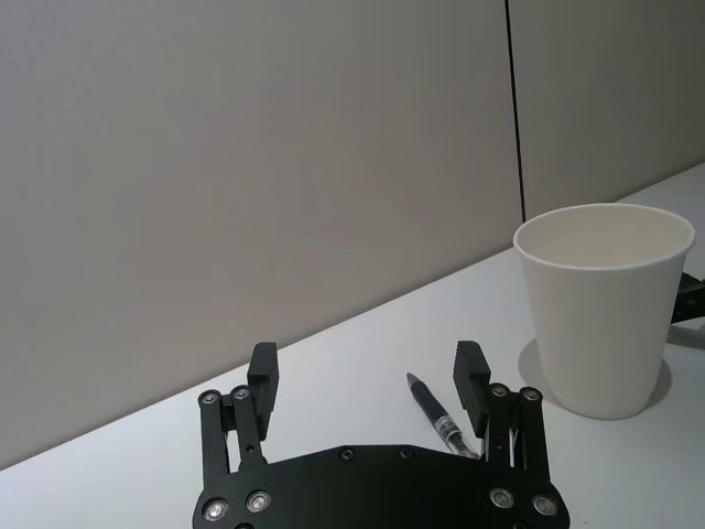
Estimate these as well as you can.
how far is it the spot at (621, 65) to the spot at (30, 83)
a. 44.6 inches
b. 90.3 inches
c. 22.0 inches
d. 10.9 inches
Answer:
c. 22.0 inches
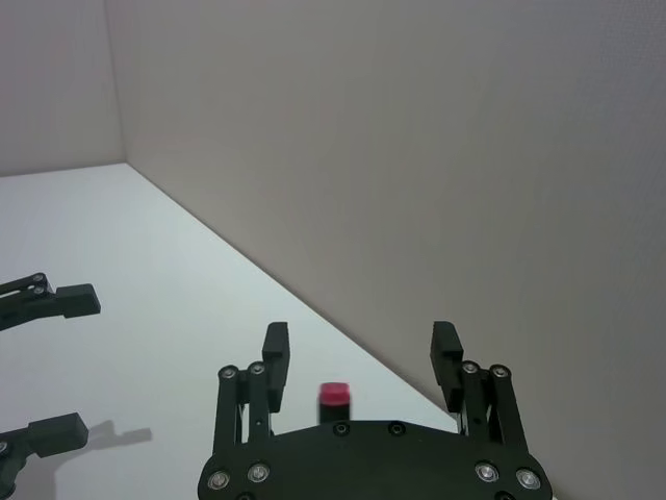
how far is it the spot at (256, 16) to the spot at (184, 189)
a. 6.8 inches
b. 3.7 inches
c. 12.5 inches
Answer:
c. 12.5 inches
